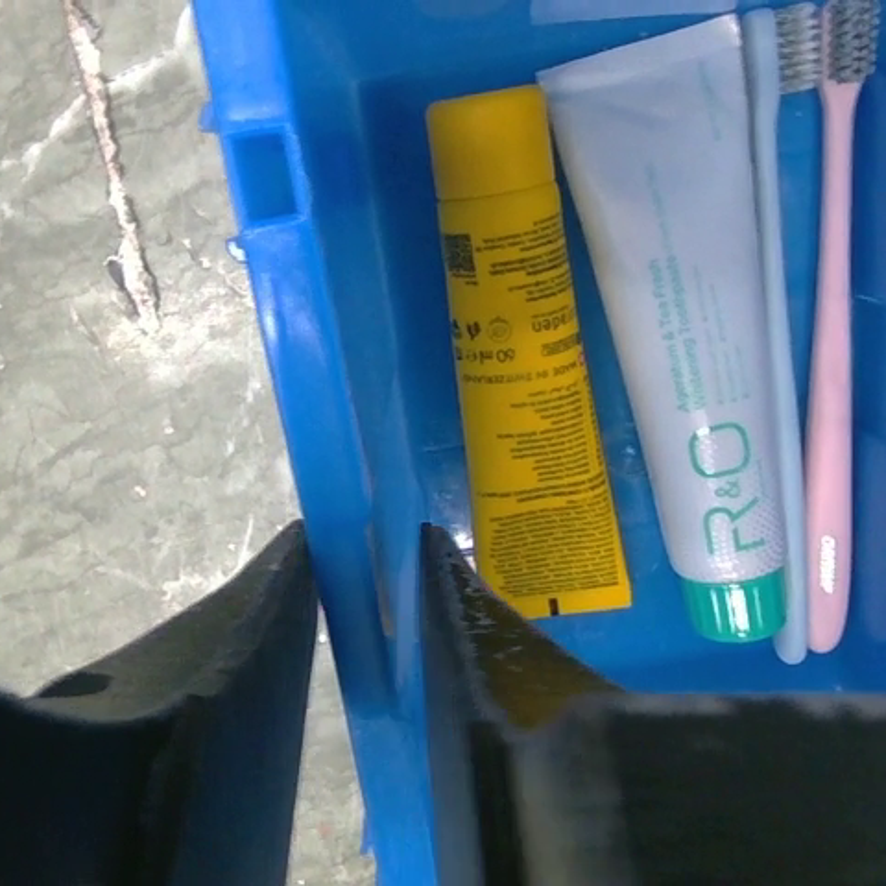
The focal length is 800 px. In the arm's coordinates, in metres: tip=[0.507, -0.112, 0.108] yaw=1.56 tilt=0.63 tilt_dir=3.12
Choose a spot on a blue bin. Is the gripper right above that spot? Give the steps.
Blue bin: at (309, 368)
Where the gripper would land: (369, 541)
Error right in the picture ≈ -0.007 m
Error up in the picture ≈ 0.036 m
Picture right, in the arm's axes = (cos(yaw), sin(yaw)) = (cos(1.56), sin(1.56)) = (0.011, 1.000)
Picture up, in the arm's axes = (-sin(yaw), cos(yaw)) = (-1.000, 0.011)
Move = error right * picture right + error up * picture up = -0.007 * (0.011, 1.000) + 0.036 * (-1.000, 0.011) = (-0.036, -0.007) m
New position = tip + move = (0.507, -0.112) + (-0.036, -0.007) = (0.471, -0.119) m
Length of the move = sqrt((-0.036)^2 + (-0.007)^2) = 0.037 m
Lined up (within 0.02 m)? 0.037 >= 0.02, so no
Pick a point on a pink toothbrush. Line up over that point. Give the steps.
Pink toothbrush: at (829, 349)
Where the gripper would land: (369, 541)
Error right in the picture ≈ 0.121 m
Error up in the picture ≈ 0.026 m
Picture right, in the arm's axes = (cos(yaw), sin(yaw)) = (cos(1.56), sin(1.56)) = (0.011, 1.000)
Picture up, in the arm's axes = (-sin(yaw), cos(yaw)) = (-1.000, 0.011)
Move = error right * picture right + error up * picture up = 0.121 * (0.011, 1.000) + 0.026 * (-1.000, 0.011) = (-0.025, 0.121) m
New position = tip + move = (0.507, -0.112) + (-0.025, 0.121) = (0.482, 0.009) m
Length of the move = sqrt((-0.025)^2 + 0.121^2) = 0.124 m
Lined up to begin with (within 0.02 m)? 0.124 >= 0.02, so no
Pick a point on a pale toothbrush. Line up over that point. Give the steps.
Pale toothbrush: at (779, 338)
Where the gripper would land: (369, 541)
Error right in the picture ≈ 0.105 m
Error up in the picture ≈ 0.030 m
Picture right, in the arm's axes = (cos(yaw), sin(yaw)) = (cos(1.56), sin(1.56)) = (0.011, 1.000)
Picture up, in the arm's axes = (-sin(yaw), cos(yaw)) = (-1.000, 0.011)
Move = error right * picture right + error up * picture up = 0.105 * (0.011, 1.000) + 0.030 * (-1.000, 0.011) = (-0.029, 0.105) m
New position = tip + move = (0.507, -0.112) + (-0.029, 0.105) = (0.478, -0.007) m
Length of the move = sqrt((-0.029)^2 + 0.105^2) = 0.109 m
Lined up to begin with (within 0.02 m)? 0.109 >= 0.02, so no
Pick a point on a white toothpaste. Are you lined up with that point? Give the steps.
White toothpaste: at (667, 296)
Where the gripper would land: (369, 541)
Error right in the picture ≈ 0.073 m
Error up in the picture ≈ 0.041 m
Picture right, in the arm's axes = (cos(yaw), sin(yaw)) = (cos(1.56), sin(1.56)) = (0.011, 1.000)
Picture up, in the arm's axes = (-sin(yaw), cos(yaw)) = (-1.000, 0.011)
Move = error right * picture right + error up * picture up = 0.073 * (0.011, 1.000) + 0.041 * (-1.000, 0.011) = (-0.040, 0.073) m
New position = tip + move = (0.507, -0.112) + (-0.040, 0.073) = (0.467, -0.039) m
Length of the move = sqrt((-0.040)^2 + 0.073^2) = 0.083 m
Lined up (within 0.02 m)? 0.083 >= 0.02, so no
